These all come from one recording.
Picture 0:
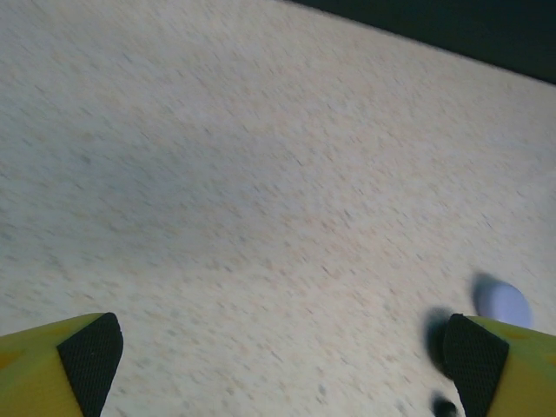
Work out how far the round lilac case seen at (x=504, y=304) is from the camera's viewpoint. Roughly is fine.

29 centimeters

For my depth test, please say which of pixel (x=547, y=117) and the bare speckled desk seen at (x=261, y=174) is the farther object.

pixel (x=547, y=117)

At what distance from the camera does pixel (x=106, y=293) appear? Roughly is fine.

21 centimeters

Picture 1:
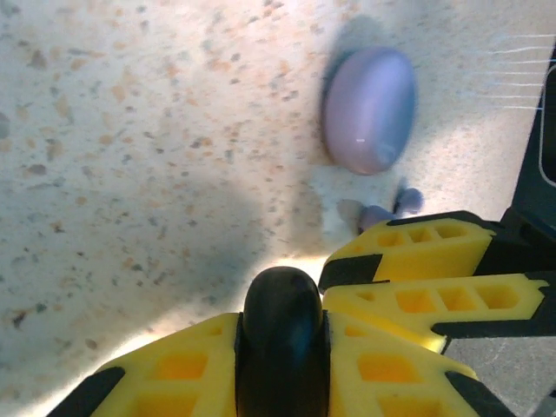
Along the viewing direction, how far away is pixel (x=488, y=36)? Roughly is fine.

25 centimeters

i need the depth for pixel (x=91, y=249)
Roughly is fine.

8 centimeters

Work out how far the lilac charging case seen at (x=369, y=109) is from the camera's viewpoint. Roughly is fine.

12 centimeters

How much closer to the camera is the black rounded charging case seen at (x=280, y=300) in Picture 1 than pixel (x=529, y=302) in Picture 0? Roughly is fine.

25 centimeters

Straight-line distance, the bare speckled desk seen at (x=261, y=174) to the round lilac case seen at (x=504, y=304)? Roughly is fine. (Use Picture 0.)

24 centimeters

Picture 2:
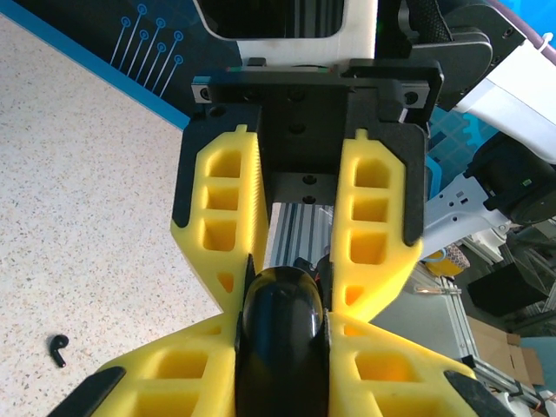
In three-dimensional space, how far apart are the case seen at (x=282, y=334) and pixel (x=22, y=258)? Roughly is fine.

42 centimeters

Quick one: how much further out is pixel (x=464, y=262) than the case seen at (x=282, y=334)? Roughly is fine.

85 centimeters

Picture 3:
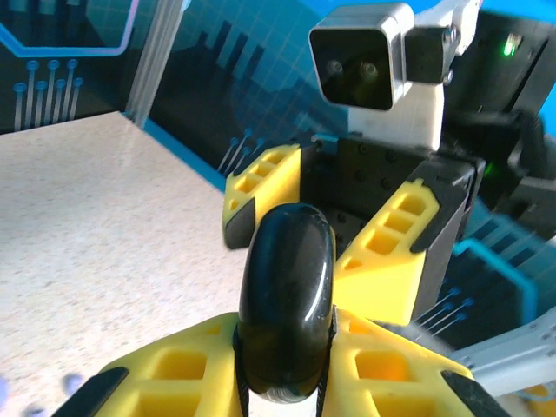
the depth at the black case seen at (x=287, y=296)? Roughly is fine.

7 centimeters

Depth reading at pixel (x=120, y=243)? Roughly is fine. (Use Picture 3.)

55 centimeters

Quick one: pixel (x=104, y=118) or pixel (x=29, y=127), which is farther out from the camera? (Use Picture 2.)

pixel (x=104, y=118)

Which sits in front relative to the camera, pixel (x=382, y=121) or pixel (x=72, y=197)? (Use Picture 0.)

pixel (x=72, y=197)

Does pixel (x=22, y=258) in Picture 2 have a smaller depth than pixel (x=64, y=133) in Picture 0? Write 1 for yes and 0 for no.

0

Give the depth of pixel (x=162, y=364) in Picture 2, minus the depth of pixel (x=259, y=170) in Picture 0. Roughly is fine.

-22 centimeters

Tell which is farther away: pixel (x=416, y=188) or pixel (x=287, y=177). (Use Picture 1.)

pixel (x=416, y=188)

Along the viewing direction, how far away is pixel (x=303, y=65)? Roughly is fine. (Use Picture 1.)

11 centimeters

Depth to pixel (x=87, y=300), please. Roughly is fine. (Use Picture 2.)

39 centimeters

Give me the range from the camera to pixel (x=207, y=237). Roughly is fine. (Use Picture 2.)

11 centimeters

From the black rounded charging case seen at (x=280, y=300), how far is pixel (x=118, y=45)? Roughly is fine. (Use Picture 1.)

7 centimeters

